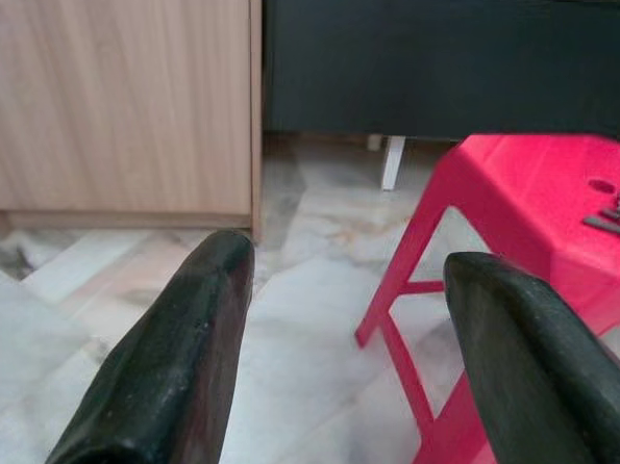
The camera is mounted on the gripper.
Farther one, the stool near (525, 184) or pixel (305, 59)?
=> That's pixel (305, 59).
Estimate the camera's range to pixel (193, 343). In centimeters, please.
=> Its depth is about 6.1 cm.
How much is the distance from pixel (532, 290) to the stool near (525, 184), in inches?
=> Looks like 16.5 in.
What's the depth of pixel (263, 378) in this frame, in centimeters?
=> The camera is 73.7 cm from pixel (263, 378).
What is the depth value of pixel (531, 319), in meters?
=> I'd estimate 0.066 m.
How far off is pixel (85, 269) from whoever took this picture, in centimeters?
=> Maybe 89.6 cm.
